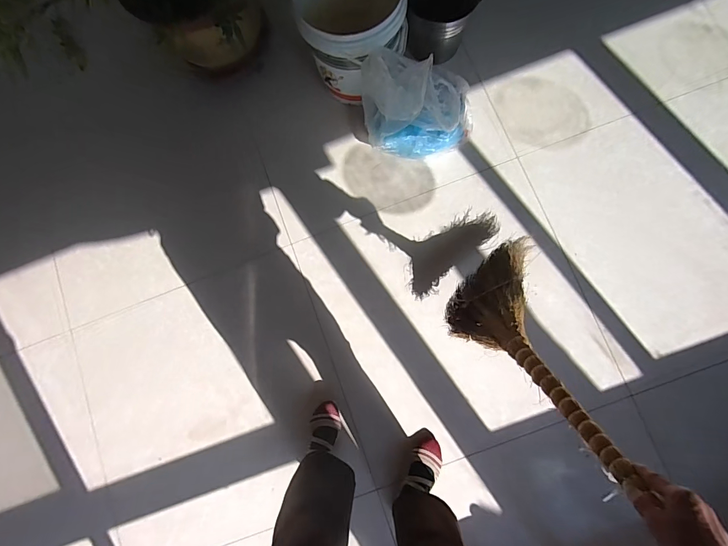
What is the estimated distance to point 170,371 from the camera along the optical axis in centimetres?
130.6

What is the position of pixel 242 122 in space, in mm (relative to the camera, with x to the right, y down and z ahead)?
(-482, -598, 1500)

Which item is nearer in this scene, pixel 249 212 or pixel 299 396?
pixel 299 396

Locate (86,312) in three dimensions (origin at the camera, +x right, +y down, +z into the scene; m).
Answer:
(-0.995, 0.142, 1.356)

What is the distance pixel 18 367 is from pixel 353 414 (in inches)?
48.00

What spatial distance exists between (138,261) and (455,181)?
1145 millimetres

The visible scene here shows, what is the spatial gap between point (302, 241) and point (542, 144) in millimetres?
864

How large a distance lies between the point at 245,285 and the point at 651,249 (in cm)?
130.5

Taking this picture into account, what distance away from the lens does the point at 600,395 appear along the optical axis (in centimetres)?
111.2

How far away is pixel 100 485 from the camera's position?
1.255m

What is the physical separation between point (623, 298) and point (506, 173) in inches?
20.95

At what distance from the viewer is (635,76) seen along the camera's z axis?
1.346 meters

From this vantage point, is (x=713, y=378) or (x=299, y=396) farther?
(x=713, y=378)

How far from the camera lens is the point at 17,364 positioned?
1.356 meters

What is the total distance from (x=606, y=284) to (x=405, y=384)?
697 mm

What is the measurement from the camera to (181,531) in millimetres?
1213

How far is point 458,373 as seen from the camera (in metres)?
1.166

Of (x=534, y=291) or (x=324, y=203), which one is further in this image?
(x=324, y=203)

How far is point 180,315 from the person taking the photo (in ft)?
4.303

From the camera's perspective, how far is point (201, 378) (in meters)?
1.269

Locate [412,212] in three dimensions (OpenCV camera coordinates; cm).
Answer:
(16.2, -20.3, 126.8)
